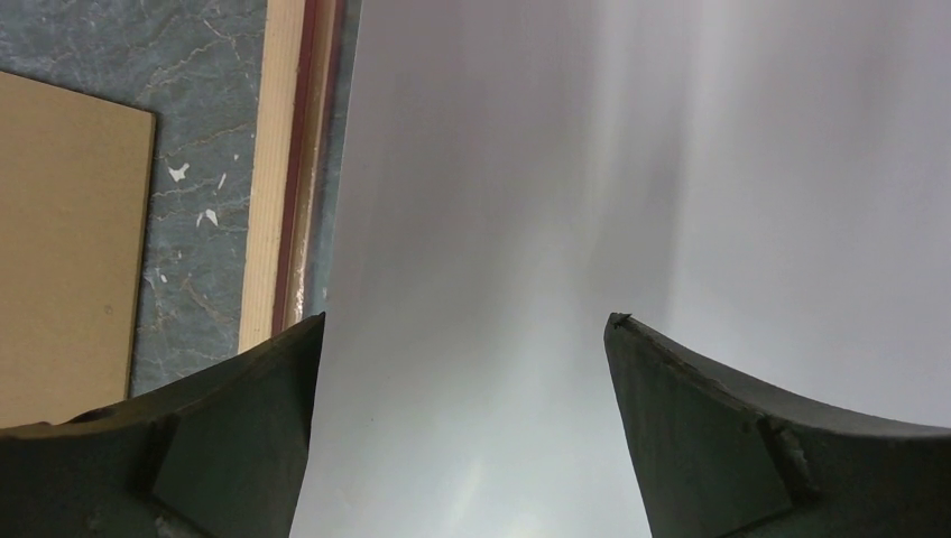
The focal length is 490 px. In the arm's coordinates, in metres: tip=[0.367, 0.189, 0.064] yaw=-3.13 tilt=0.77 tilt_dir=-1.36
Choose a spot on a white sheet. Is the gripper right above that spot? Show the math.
White sheet: pixel (668, 161)
Going straight down, the gripper lands at: (490, 298)
Offset right in the image ≈ 0.065 m
Offset up in the image ≈ 0.052 m
Image right, in the arm's axes = (cos(yaw), sin(yaw)) = (cos(-3.13), sin(-3.13)) = (-1.000, -0.012)
Image up, in the arm's axes = (-sin(yaw), cos(yaw)) = (0.012, -1.000)
Move = offset right × image right + offset up × image up = 0.065 × (-1.000, -0.012) + 0.052 × (0.012, -1.000) = (-0.064, -0.053) m
Goal = tip + move = (0.367, 0.189) + (-0.064, -0.053) = (0.303, 0.136) m
Distance to move = √((-0.064)² + (-0.053)²) = 0.083 m
Lined up (within 0.02 m)? 0.083 ≥ 0.02, so no
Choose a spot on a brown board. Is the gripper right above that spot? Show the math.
Brown board: pixel (74, 137)
Going straight down, the gripper lands at: (490, 298)
Offset right in the image ≈ -0.196 m
Offset up in the image ≈ 0.067 m
Image right, in the arm's axes = (cos(yaw), sin(yaw)) = (cos(-3.13), sin(-3.13)) = (-1.000, -0.012)
Image up, in the arm's axes = (-sin(yaw), cos(yaw)) = (0.012, -1.000)
Move = offset right × image right + offset up × image up = -0.196 × (-1.000, -0.012) + 0.067 × (0.012, -1.000) = (0.197, -0.065) m
Goal = tip + move = (0.367, 0.189) + (0.197, -0.065) = (0.564, 0.124) m
Distance to move = √(0.197² + (-0.065)²) = 0.207 m
Lined up (within 0.02 m)? 0.207 ≥ 0.02, so no
